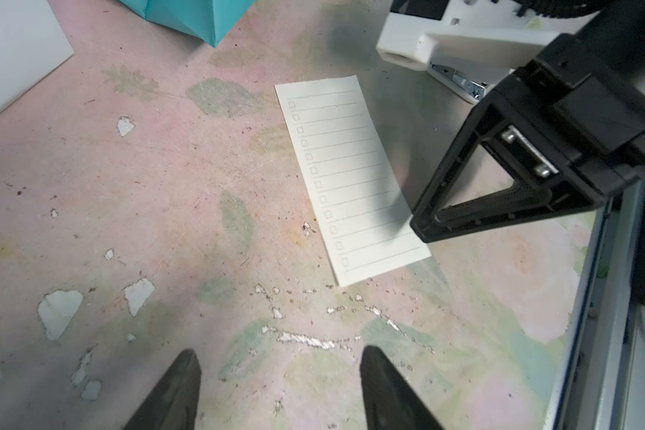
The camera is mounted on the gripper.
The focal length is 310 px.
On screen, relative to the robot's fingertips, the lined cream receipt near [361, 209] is higher.
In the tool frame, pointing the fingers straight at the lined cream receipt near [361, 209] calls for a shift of 5.5 cm to the right and 2.4 cm down.
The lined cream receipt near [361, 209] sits 12.9 cm from the gripper's fingertips.
